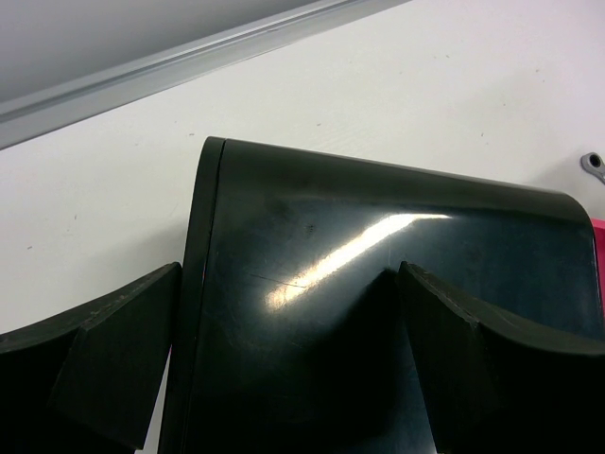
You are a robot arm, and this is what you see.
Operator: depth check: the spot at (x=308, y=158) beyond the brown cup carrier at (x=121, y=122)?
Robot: No brown cup carrier in this image.
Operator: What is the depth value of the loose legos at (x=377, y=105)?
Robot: Can't see any loose legos.
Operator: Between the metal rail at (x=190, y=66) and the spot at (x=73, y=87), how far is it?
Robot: About 10.2 centimeters.
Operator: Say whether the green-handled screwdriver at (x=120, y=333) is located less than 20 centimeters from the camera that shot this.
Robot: Can't see any green-handled screwdriver.
